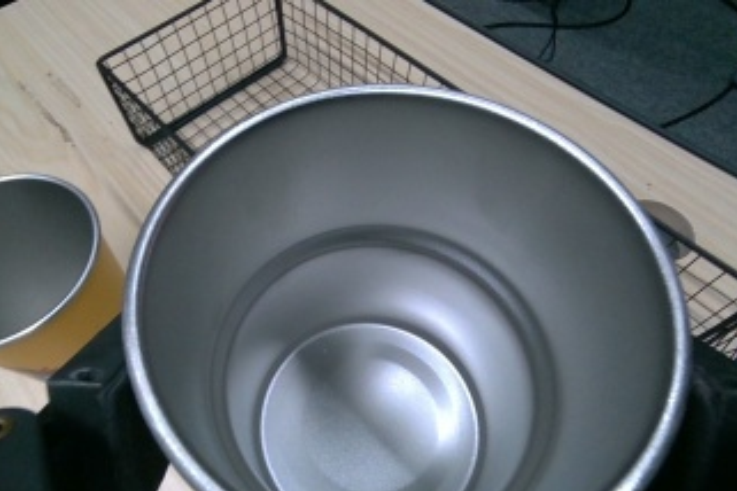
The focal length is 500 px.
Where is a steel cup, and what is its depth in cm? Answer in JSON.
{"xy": [409, 320], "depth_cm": 10.7}
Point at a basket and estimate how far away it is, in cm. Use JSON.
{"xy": [223, 69], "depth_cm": 41.9}
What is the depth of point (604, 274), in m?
0.07
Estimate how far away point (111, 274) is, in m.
0.22
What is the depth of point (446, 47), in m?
0.43
